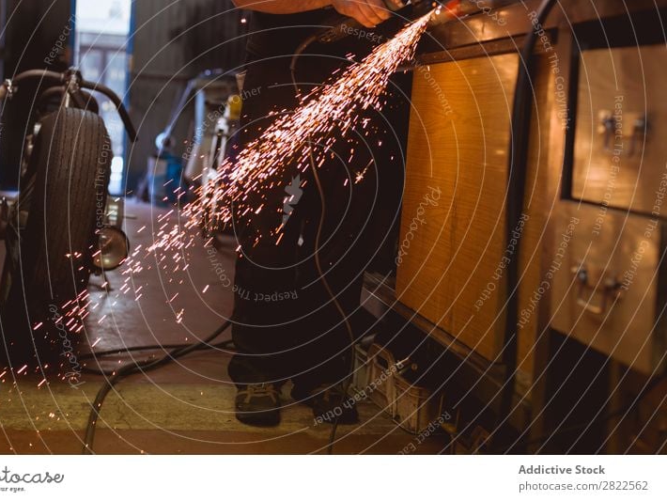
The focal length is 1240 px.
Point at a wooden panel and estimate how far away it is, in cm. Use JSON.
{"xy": [467, 203], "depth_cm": 262.0}
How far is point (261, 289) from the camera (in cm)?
297.5
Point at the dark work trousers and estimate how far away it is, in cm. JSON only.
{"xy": [344, 245], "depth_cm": 300.5}
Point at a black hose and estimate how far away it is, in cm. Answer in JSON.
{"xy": [519, 187], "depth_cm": 235.2}
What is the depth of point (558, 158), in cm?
232.9
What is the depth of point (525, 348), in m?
2.427
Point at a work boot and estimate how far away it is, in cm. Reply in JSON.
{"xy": [332, 405], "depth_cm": 294.9}
